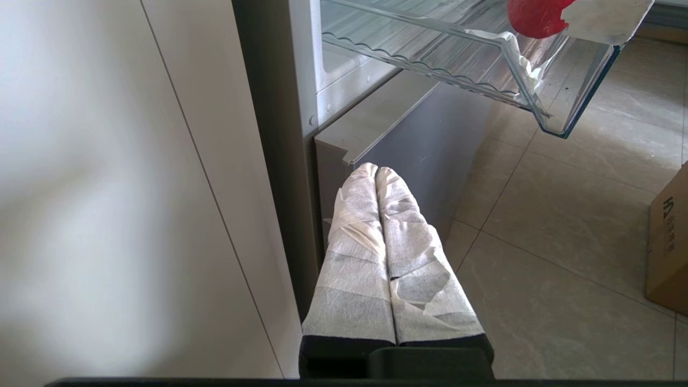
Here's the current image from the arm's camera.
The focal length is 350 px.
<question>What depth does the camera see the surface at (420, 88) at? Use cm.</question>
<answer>43.4</answer>
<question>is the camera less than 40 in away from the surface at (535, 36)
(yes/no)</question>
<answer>yes</answer>
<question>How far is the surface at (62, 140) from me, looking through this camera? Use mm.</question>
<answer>214</answer>
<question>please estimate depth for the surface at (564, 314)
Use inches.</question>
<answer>41.6</answer>
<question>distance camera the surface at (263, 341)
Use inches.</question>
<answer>19.8</answer>
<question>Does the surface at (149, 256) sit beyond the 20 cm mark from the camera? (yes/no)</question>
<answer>yes</answer>
